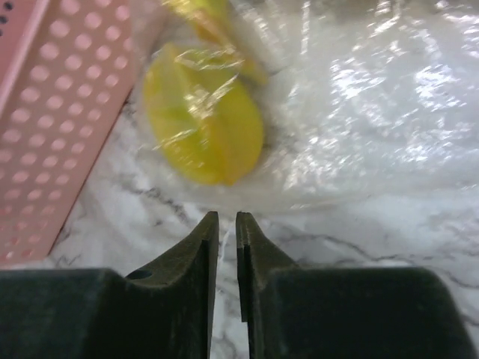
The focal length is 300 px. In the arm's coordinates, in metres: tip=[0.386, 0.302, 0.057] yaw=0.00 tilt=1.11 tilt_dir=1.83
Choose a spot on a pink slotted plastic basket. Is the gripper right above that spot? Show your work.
Pink slotted plastic basket: at (67, 74)
Where the gripper would land: (257, 219)
Gap right in the image ≈ -0.106 m
Gap up in the image ≈ 0.094 m
Image right, in the arm's axes = (cos(yaw), sin(yaw)) = (cos(0.00), sin(0.00)) = (1.000, 0.000)
Image up, in the arm's axes = (-sin(yaw), cos(yaw)) = (0.000, 1.000)
Move = gap right × image right + gap up × image up = -0.106 × (1.000, 0.000) + 0.094 × (0.000, 1.000) = (-0.106, 0.094) m
Target = tip + move = (0.386, 0.302) + (-0.106, 0.094) = (0.280, 0.396) m
Length of the move = √((-0.106)² + 0.094²) = 0.142 m
Lined up (within 0.02 m)? 0.142 ≥ 0.02, so no
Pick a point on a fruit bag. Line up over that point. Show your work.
Fruit bag: at (280, 105)
Where the gripper would land: (257, 219)
Gap right in the image ≈ 0.019 m
Gap up in the image ≈ 0.071 m
Image right, in the arm's axes = (cos(yaw), sin(yaw)) = (cos(0.00), sin(0.00)) = (1.000, 0.000)
Image up, in the arm's axes = (-sin(yaw), cos(yaw)) = (0.000, 1.000)
Move = gap right × image right + gap up × image up = 0.019 × (1.000, 0.000) + 0.071 × (0.000, 1.000) = (0.019, 0.071) m
Target = tip + move = (0.386, 0.302) + (0.019, 0.071) = (0.405, 0.373) m
Length of the move = √(0.019² + 0.071²) = 0.073 m
Lined up before the move (within 0.02 m)? 0.073 ≥ 0.02, so no
